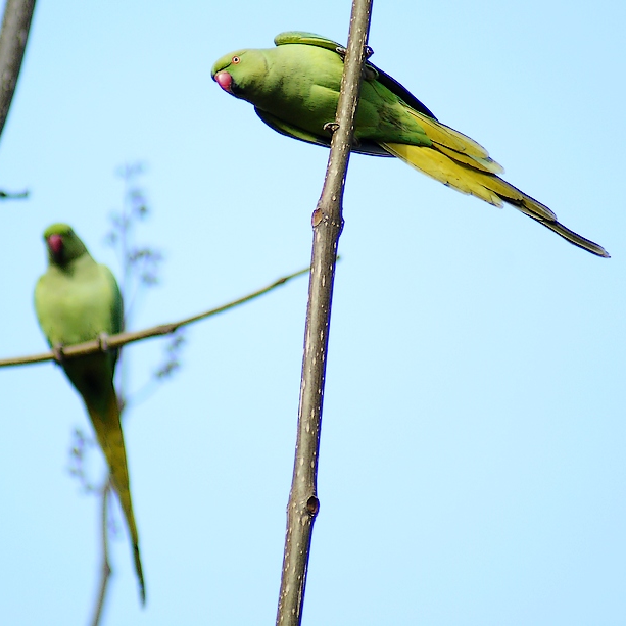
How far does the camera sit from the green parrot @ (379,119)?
~114 cm.
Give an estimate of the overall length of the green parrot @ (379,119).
~37 cm.
